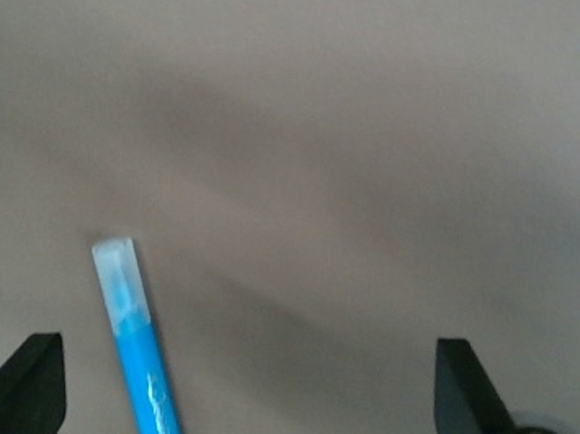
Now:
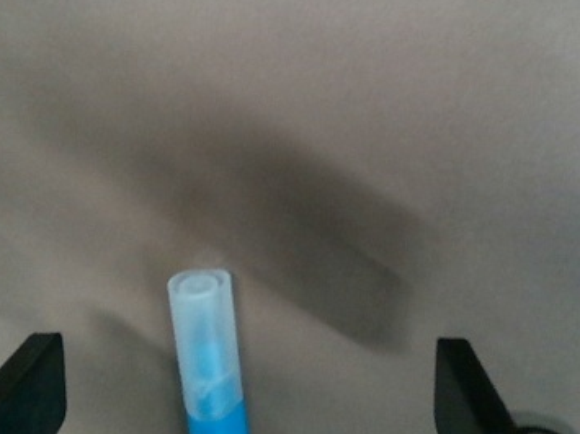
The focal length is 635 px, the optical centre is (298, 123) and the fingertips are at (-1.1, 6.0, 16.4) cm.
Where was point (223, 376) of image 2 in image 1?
[132, 306]
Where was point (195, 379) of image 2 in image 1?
[114, 309]
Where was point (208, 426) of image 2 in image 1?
[126, 341]
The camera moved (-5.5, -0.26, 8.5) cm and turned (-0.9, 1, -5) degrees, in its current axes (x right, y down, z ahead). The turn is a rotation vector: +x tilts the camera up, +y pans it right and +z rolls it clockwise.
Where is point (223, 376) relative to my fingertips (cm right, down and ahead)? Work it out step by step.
In image 1: (132, 306)
Lens distortion: small
With the camera's turn undone = (132, 306) rotated by (0.9, -1, 5) degrees = (106, 281)
Disparity in x = 106 - 223 = -117 px
Pixels from centre = 106 - 298 = -192 px
Depth = (focal length * move right - pixels from centre * move ahead) / disparity = (635 * (-5.5) - (-192) * 8.5) / (-117) = (-3492.5 - (-1632)) / (-117) = -1860.5 / (-117) = 15.9 cm
Right of the camera = (x - centre x) * depth / focal length = (223 - 298) * 15.9 / 635 = -1.9 cm
Down from the camera = (y - centre y) * depth / focal length = (376 - 123) * 15.9 / 635 = 6.3 cm
Offset = (right, down, depth) - fingertips = (-1.9, 6.3, 15.9) - (-1.1, 6.0, 16.4) = (-0.8, 0.3, -0.5) cm
Between the fingers? yes
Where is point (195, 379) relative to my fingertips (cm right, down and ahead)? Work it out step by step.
In image 1: (114, 309)
Lens distortion: small
With the camera's turn undone = (114, 309) rotated by (0.9, -1, 5) degrees = (88, 282)
Disparity in x = 88 - 195 = -107 px
Pixels from centre = 88 - 298 = -210 px
Depth = (focal length * move right - pixels from centre * move ahead) / disparity = (635 * (-5.5) - (-210) * 8.5) / (-107) = (-3492.5 - (-1785)) / (-107) = -1707.5 / (-107) = 16.0 cm
Right of the camera = (x - centre x) * depth / focal length = (195 - 298) * 16.0 / 635 = -2.6 cm
Down from the camera = (y - centre y) * depth / focal length = (379 - 123) * 16.0 / 635 = 6.5 cm
Offset = (right, down, depth) - fingertips = (-2.6, 6.5, 16.0) - (-1.1, 6.0, 16.4) = (-1.5, 0.5, -0.4) cm
Between the fingers? yes
